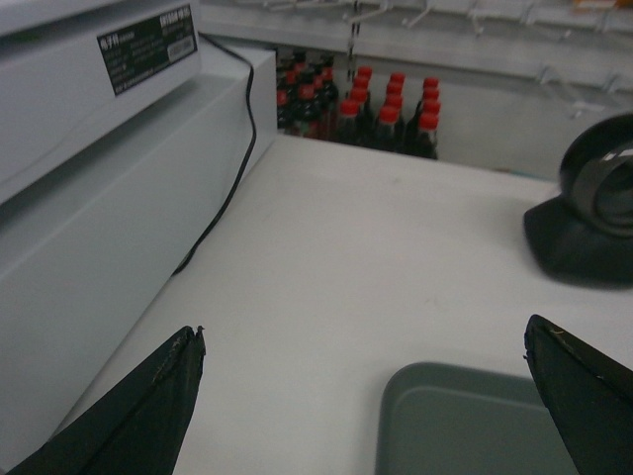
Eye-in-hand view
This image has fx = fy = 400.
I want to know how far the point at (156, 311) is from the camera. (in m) 0.306 meters
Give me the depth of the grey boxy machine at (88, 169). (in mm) 237 millimeters
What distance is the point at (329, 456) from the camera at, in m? 0.232 meters
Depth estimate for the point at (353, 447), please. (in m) 0.236 meters
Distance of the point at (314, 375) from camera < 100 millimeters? nope
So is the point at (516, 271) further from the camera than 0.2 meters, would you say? yep
